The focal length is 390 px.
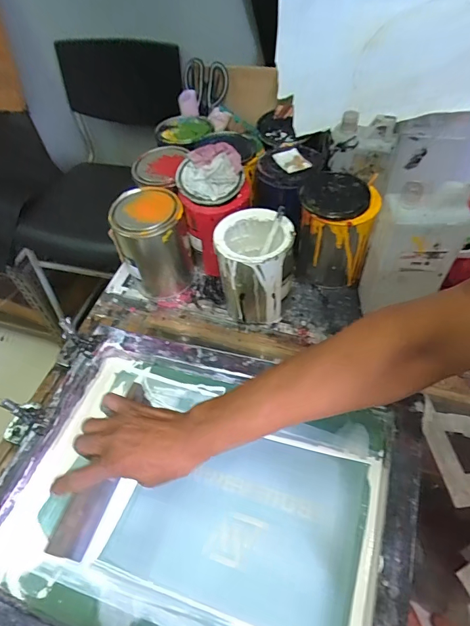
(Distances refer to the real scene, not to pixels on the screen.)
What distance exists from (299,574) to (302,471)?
0.10m

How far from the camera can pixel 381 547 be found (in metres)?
0.37

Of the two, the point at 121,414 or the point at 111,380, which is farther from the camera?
the point at 111,380

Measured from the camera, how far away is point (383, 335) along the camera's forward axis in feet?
1.10

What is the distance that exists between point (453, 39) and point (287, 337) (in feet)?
1.90

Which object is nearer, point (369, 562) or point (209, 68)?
point (369, 562)

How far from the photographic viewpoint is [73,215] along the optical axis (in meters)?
0.93

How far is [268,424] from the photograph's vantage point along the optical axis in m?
0.38

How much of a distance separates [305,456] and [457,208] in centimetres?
34.5

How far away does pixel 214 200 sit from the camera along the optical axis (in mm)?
589

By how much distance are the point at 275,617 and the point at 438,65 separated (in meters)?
0.85

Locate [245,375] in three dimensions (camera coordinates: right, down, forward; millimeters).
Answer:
(14, 80, 506)

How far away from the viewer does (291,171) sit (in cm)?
61.0

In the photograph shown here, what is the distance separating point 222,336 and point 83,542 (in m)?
0.32

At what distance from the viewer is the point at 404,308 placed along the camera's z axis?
34.2 centimetres

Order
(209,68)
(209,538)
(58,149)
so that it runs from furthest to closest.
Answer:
(58,149) > (209,68) > (209,538)

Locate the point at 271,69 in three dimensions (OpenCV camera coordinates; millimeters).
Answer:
(67, -448, 718)

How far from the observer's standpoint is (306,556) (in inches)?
15.78

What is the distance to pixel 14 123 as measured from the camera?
1077 mm

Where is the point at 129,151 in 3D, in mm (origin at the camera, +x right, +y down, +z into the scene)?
(-295, -453, 1092)

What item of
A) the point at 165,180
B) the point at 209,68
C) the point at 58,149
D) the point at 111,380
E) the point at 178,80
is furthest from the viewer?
the point at 58,149

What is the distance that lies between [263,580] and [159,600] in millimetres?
108
